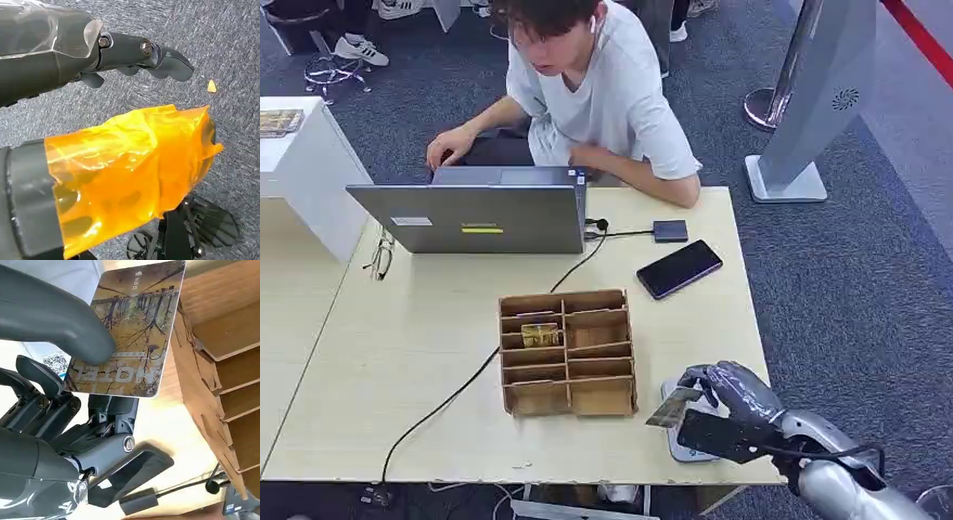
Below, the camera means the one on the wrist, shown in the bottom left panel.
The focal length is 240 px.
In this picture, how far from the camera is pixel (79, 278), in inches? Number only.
8.2

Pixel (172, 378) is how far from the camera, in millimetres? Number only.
318

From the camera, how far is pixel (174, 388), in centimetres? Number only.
33.2

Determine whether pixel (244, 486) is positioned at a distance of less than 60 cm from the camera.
Yes.

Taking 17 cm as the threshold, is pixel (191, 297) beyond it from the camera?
Yes.

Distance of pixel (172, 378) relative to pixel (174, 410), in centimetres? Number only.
6.6

